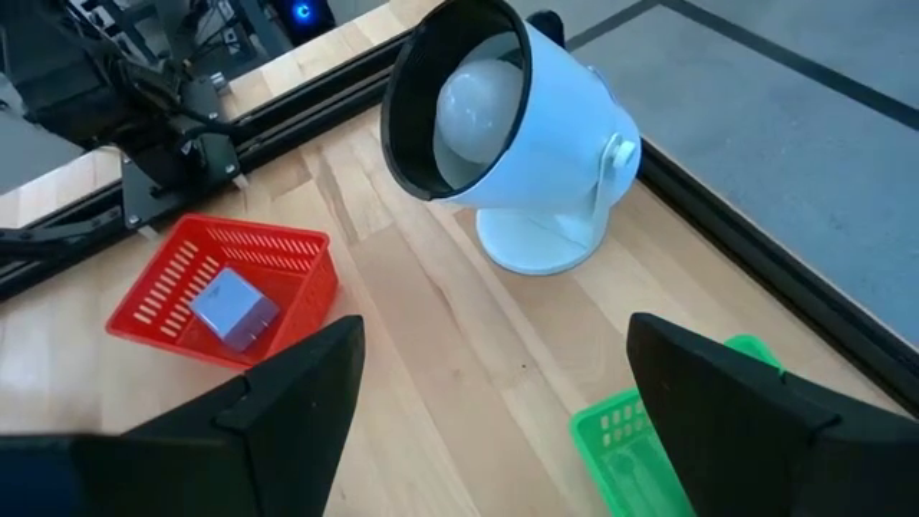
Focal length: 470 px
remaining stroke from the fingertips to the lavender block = 0.23 metres
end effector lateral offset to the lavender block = left by 0.19 metres
